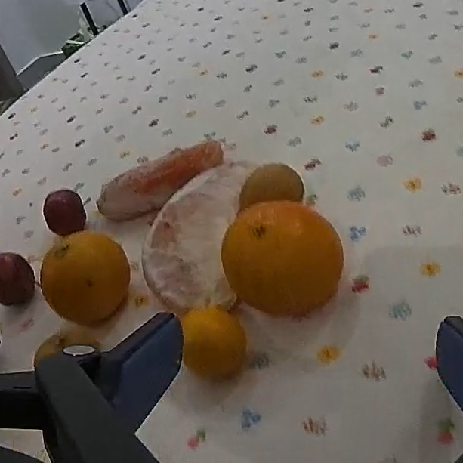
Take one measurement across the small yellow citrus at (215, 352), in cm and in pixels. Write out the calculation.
True span: about 2.6 cm
Endpoints: (212, 306), (217, 382)
Apparent span = sqrt((217 - 212)^2 + (382 - 306)^2) = 76 px
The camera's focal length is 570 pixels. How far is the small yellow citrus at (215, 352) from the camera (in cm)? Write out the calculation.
Distance from the camera = focal length * true span / apparent span = 570 * 2.6 / 76 = 19.5 cm
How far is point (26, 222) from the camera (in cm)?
30.1
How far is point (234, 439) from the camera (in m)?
0.167
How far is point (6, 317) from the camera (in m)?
0.242
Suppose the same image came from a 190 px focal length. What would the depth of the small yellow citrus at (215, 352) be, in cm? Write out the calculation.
Distance from the camera = focal length * true span / apparent span = 190 * 2.6 / 76 = 6.5 cm
